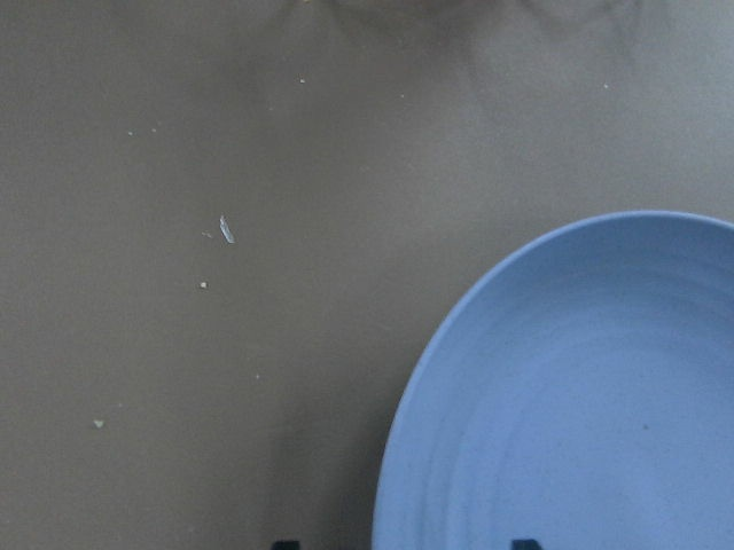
| the point at (185, 429) z distance from camera | 6.6 in |
| the point at (227, 160) distance from viewpoint | 7.8 in |
| the point at (24, 109) observed depth | 7.4 in |
| measured depth of the point at (517, 339) | 7.3 in |
| distance from camera to the point at (604, 232) | 7.4 in |
